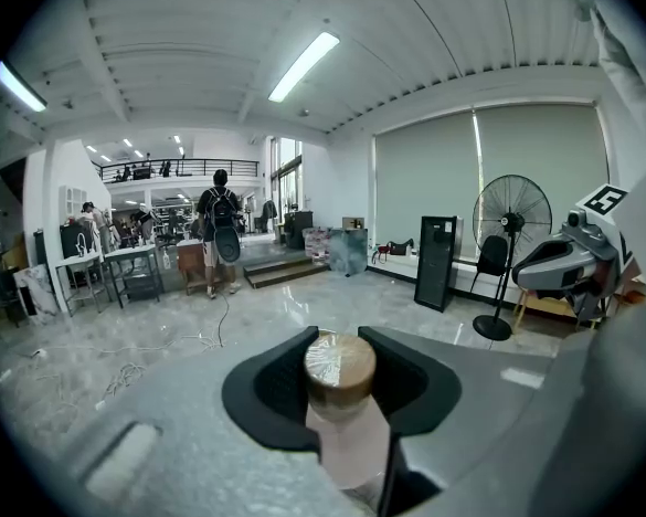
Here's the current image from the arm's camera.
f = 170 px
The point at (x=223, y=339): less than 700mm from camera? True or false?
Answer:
false
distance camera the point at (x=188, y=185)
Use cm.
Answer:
544.4cm
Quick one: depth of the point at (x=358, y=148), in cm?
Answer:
263.4cm
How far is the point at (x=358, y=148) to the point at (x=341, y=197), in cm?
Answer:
98.6cm
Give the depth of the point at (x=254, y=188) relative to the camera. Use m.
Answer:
7.200m
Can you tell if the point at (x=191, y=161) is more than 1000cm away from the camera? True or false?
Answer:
false
